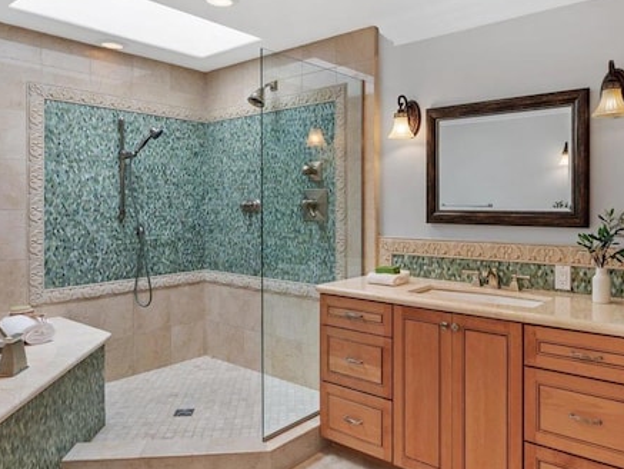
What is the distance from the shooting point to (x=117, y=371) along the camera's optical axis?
405 cm

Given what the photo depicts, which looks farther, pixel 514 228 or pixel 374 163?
pixel 374 163

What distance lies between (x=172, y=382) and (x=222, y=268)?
1024mm

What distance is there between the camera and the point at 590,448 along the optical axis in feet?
6.48

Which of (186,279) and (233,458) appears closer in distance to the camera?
(233,458)

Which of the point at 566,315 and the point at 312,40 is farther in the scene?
the point at 312,40

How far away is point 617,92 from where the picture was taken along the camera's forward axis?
2.37m

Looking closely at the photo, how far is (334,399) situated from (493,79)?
1931 mm

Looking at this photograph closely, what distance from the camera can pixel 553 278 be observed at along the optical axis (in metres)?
2.68

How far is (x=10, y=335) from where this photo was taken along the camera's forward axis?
2953 millimetres

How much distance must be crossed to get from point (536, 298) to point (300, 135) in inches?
62.7

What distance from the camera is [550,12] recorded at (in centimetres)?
269

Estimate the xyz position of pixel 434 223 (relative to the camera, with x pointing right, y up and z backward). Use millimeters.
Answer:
(725, 62, -3144)

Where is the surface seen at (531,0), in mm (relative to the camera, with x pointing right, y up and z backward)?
(1110, 1174, -2723)

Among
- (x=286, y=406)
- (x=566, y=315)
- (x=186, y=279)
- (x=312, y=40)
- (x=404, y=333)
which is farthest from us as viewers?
(x=186, y=279)

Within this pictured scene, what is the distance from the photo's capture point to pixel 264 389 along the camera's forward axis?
3.00 m

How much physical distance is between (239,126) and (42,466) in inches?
111

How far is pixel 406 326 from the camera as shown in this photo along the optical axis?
256cm

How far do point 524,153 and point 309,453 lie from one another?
198cm

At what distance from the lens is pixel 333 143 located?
3.35 meters

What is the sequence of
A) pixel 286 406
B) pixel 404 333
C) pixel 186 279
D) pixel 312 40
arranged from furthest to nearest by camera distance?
pixel 186 279 → pixel 312 40 → pixel 286 406 → pixel 404 333

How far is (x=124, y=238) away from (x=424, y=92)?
2.44 meters

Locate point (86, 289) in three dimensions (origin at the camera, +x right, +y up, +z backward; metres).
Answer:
(-1.59, -0.39, -3.88)
